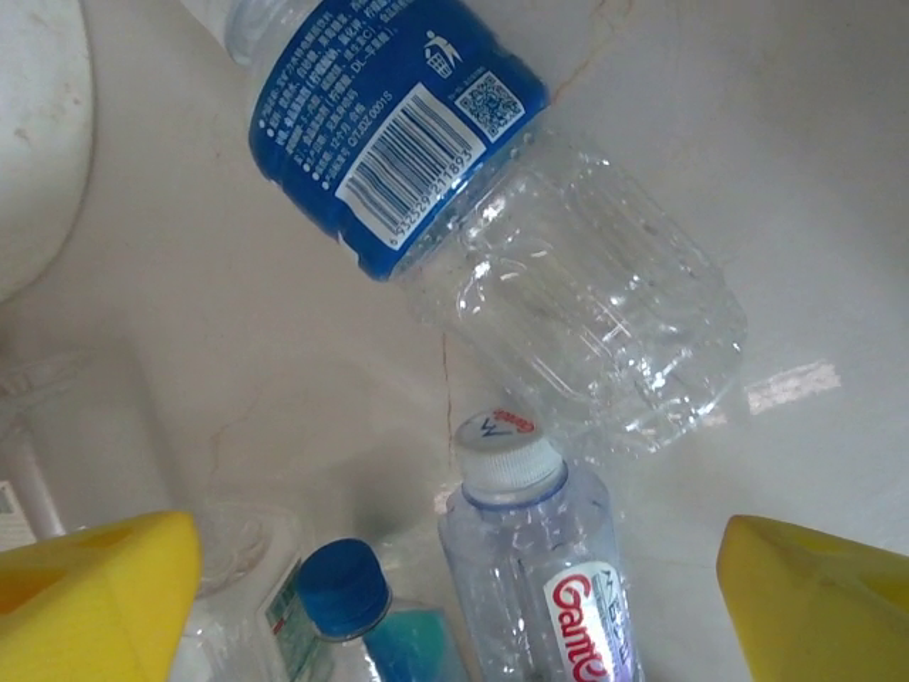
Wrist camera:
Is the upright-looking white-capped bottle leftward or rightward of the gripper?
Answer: Right
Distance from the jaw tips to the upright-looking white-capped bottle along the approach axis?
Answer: 0.041 metres
